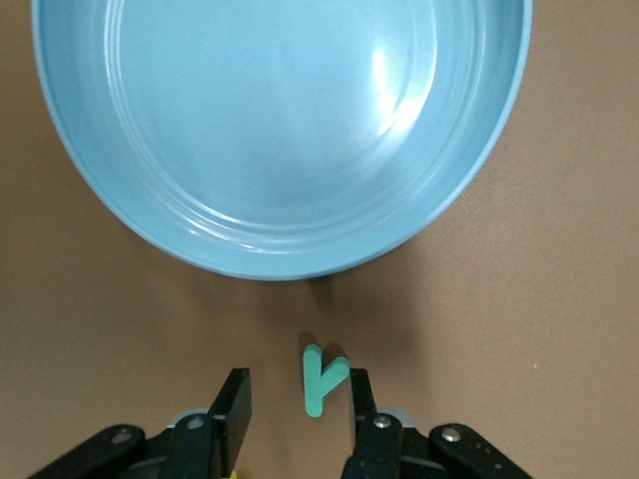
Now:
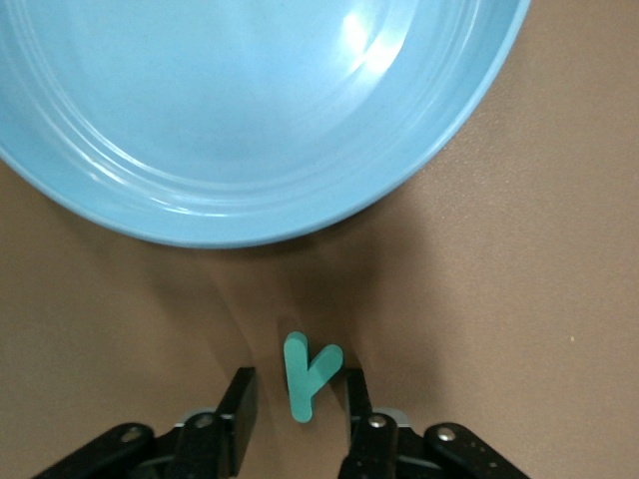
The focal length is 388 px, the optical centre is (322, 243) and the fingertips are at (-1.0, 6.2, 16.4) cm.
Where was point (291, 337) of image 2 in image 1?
[309, 349]
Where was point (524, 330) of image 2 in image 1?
[496, 356]
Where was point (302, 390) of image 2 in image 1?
[316, 391]
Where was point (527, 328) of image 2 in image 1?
[499, 355]
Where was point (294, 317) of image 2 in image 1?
[312, 334]
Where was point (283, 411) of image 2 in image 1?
[298, 407]
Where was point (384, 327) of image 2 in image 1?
[385, 347]
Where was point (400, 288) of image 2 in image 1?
[399, 317]
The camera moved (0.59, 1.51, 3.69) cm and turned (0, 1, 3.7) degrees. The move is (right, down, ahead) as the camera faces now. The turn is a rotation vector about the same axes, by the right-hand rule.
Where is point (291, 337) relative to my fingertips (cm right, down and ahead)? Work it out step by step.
In image 1: (309, 349)
Lens distortion: small
With the camera's turn undone = (309, 349) rotated by (0, -1, -3.7) degrees = (309, 350)
Parallax in x = 309 - 291 = 18 px
Pixels from centre = 309 - 322 = -13 px
Depth = (focal length · move right - pixels from centre · move ahead) / parallax = (388 · 0.59 - (-13) · 3.69) / 18 = (228.92 - (-47.97)) / 18 = 276.89 / 18 = 15.4 cm
Right of the camera = (x - centre x) · depth / focal length = (291 - 322) · 15.4 / 388 = -1.2 cm
Down from the camera = (y - centre y) · depth / focal length = (337 - 243) · 15.4 / 388 = 3.7 cm
Offset = (right, down, depth) - fingertips = (-1.2, 3.7, 15.4) - (-1.0, 6.2, 16.4) = (-0.2, -2.5, -1.0) cm
Is that point where the fingertips would close? no
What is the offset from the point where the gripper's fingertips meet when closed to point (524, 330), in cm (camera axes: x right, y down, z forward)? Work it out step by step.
In image 1: (496, 356)
Lens distortion: small
With the camera's turn undone = (496, 356) rotated by (0, -1, -3.7) degrees = (495, 344)
Parallax in x = 495 - 524 = -29 px
Pixels from centre = 495 - 322 = 173 px
Depth = (focal length · move right - pixels from centre · move ahead) / parallax = (388 · 0.59 - 173 · 3.69) / (-29) = (228.92 - 638.37) / (-29) = -409.45 / (-29) = 14.1 cm
Right of the camera = (x - centre x) · depth / focal length = (524 - 322) · 14.1 / 388 = 7.3 cm
Down from the camera = (y - centre y) · depth / focal length = (330 - 243) · 14.1 / 388 = 3.2 cm
Offset = (right, down, depth) - fingertips = (7.3, 3.2, 14.1) - (-1.0, 6.2, 16.4) = (8.3, -3.0, -2.3) cm
Is that point where the fingertips would close? no
